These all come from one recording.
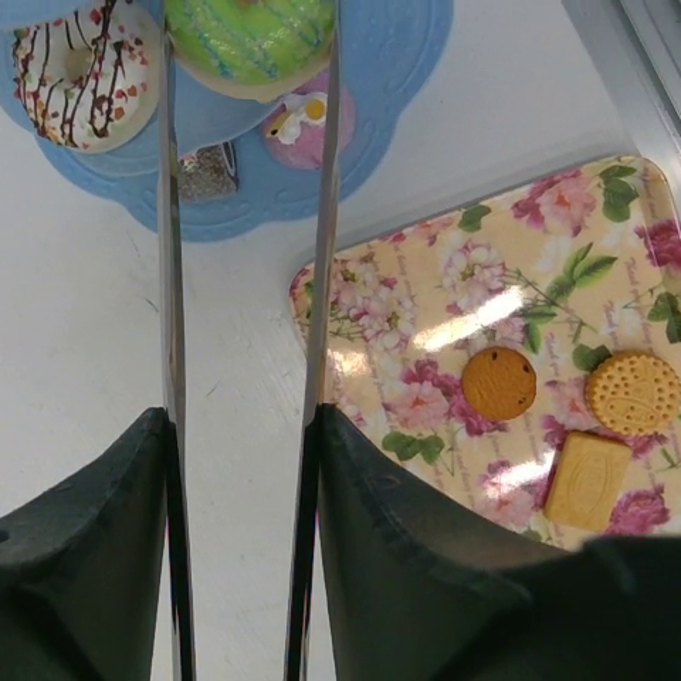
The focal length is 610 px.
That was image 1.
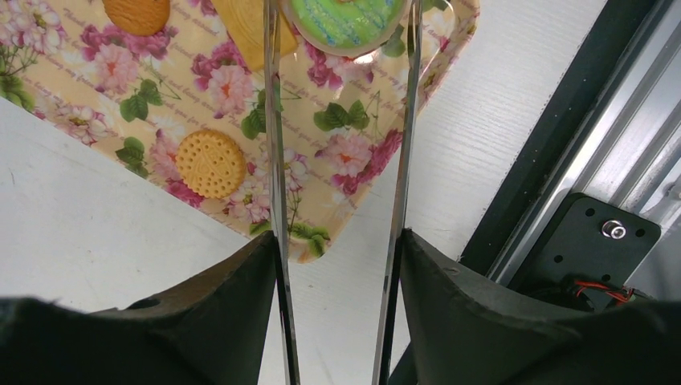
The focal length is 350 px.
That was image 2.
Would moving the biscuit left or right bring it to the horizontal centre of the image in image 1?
left

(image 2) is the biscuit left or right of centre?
left

